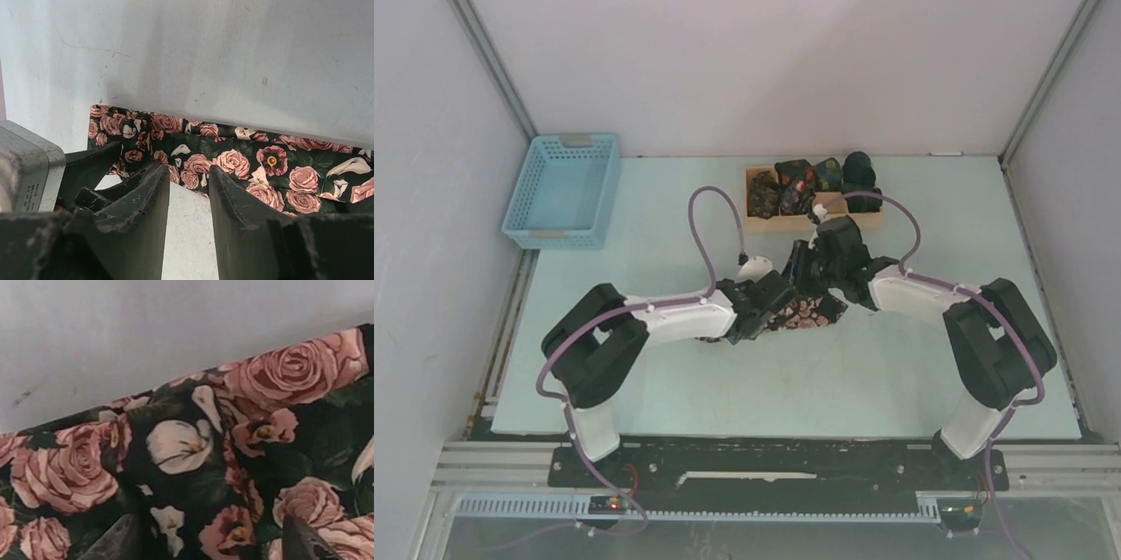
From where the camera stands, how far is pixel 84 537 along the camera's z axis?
144mm

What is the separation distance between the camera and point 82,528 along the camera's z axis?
144 millimetres

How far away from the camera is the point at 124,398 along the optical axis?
0.540ft

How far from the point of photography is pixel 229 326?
0.504 ft

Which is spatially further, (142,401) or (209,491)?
(142,401)

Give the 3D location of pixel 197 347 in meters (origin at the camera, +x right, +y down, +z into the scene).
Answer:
(0.003, -0.020, 0.158)

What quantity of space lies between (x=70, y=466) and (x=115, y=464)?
14mm

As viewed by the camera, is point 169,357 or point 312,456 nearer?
point 312,456

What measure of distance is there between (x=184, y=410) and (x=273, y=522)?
0.041 m

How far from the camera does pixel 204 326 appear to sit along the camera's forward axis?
0.156 metres

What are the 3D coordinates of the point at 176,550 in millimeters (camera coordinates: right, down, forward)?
(-2, 32, 134)

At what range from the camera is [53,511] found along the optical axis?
5.80 inches

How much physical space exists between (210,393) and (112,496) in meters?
0.036

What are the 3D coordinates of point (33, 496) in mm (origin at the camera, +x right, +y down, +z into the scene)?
(-41, 21, 149)

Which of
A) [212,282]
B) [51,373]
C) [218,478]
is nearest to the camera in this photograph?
[218,478]

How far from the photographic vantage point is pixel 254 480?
14.8 cm

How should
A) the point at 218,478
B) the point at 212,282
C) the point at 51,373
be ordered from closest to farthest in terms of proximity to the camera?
1. the point at 218,478
2. the point at 212,282
3. the point at 51,373

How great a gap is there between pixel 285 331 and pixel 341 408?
0.026 meters

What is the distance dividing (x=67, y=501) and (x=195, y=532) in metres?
0.037

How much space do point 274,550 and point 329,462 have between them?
0.098 ft

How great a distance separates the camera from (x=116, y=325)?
166 millimetres

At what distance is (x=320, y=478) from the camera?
0.140 metres
